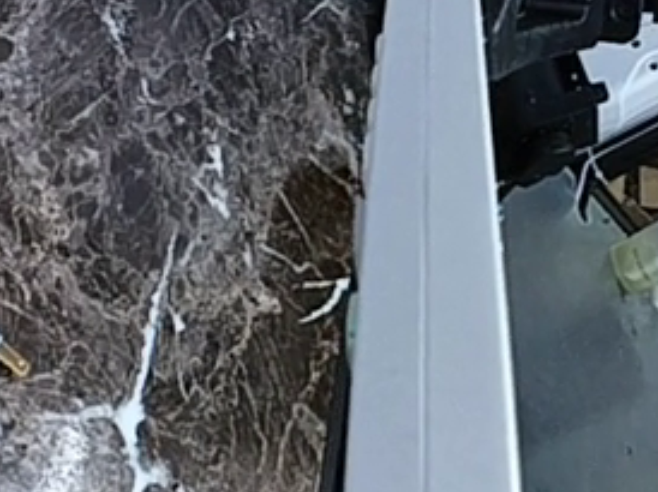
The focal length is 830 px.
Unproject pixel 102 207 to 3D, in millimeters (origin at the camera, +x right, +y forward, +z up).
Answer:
(-105, 373, 17)

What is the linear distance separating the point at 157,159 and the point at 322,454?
0.171 meters

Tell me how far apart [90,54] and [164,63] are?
0.051 metres

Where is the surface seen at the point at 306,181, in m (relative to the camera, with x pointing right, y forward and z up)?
(-0.014, 0.497, 0.039)

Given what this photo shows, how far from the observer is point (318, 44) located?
56.4 centimetres

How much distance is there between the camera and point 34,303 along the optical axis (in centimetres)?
32.7

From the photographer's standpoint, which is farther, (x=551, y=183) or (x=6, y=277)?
(x=551, y=183)

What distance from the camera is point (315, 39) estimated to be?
1.850ft

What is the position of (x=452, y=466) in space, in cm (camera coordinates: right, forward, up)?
(1.3, 8.8, -2.4)

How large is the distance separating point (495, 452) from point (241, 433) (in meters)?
0.309

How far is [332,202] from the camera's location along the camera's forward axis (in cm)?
50.7

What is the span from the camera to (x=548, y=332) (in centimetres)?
65.2

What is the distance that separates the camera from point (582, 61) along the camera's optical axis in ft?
1.564

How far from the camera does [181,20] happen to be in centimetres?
46.4

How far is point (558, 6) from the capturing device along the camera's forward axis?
0.212 m

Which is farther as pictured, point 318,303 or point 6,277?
point 318,303

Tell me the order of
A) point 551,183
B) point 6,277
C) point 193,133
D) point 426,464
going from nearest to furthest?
point 426,464 < point 6,277 < point 193,133 < point 551,183

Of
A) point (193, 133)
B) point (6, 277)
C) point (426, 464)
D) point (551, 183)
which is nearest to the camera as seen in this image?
point (426, 464)

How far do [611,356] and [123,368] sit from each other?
517 millimetres

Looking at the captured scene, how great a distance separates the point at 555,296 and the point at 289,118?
31.0cm

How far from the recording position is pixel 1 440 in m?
0.293

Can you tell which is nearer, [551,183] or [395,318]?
[395,318]

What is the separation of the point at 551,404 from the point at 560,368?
0.046m
